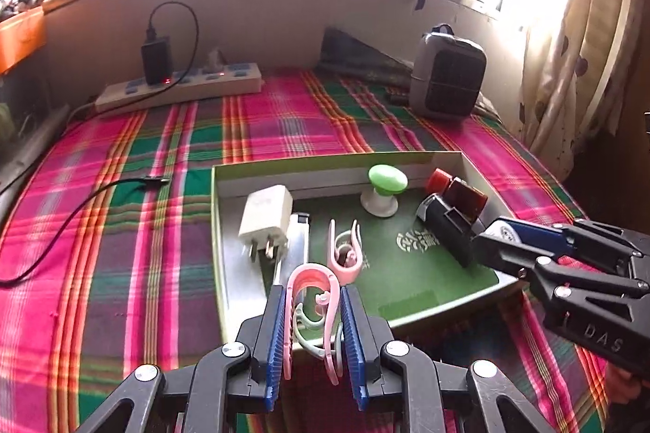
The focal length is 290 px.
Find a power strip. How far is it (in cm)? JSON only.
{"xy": [242, 78], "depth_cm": 37.3}
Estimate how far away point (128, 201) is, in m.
0.23
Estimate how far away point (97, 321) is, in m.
0.15
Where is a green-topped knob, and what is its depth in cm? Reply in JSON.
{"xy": [388, 180], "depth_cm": 22.7}
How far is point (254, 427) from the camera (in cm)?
12.8
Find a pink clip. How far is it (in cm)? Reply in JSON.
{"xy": [349, 252], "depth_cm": 19.3}
